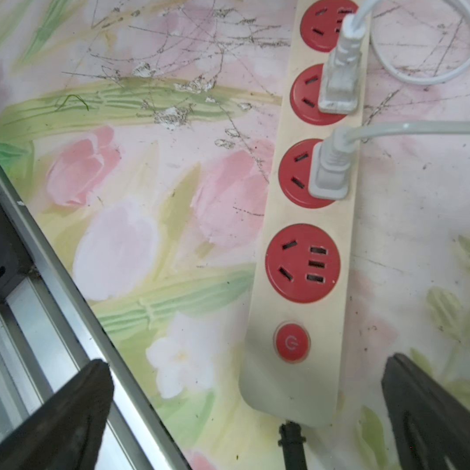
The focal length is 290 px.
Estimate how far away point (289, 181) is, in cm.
16.0
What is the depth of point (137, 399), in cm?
17.8
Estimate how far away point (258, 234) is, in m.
0.19
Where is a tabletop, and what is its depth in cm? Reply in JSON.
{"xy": [146, 83], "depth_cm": 23.6}
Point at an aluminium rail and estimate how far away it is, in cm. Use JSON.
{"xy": [55, 311], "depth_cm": 20.4}
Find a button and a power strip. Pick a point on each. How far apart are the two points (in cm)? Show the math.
Button: at (292, 343), depth ≈ 14.0 cm
Power strip: at (287, 383), depth ≈ 13.7 cm
Difference across the image ≈ 1.7 cm
Depth difference = 14.0 - 13.7 = 0.3 cm
Straight-line distance = sqrt(difference across the image^2 + depth difference^2) = sqrt(1.7^2 + 0.3^2) = 1.7 cm
